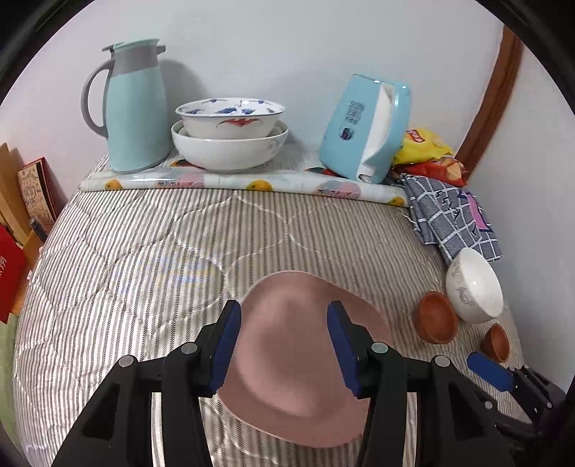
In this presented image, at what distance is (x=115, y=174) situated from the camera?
0.30m

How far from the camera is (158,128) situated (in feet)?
0.96

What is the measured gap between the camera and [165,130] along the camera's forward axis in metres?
0.32

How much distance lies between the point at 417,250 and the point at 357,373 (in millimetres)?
319

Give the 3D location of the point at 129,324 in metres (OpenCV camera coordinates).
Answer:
(-0.160, 0.077, 0.178)

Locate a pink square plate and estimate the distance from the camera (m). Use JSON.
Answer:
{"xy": [288, 388], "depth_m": 0.162}

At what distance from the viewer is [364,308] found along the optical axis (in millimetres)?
195

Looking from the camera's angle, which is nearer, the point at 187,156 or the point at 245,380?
the point at 245,380

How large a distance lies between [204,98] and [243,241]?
1.072ft

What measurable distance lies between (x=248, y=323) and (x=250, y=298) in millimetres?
23

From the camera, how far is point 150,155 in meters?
0.31

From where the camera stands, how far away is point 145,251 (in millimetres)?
233

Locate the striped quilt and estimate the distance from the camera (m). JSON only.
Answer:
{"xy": [144, 259], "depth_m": 0.227}

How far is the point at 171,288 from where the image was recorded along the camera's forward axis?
21.3cm

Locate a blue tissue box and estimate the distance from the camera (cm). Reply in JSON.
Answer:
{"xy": [363, 129], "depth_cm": 30.9}

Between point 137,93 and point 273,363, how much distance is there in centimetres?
40.7

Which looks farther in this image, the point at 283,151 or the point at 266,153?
the point at 283,151

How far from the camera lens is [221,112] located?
0.36 meters

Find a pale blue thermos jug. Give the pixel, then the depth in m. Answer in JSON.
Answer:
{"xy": [133, 108], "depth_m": 0.232}

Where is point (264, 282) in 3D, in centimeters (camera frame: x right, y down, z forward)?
(-1.7, 2.9, 19.1)

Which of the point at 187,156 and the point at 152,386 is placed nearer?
the point at 152,386
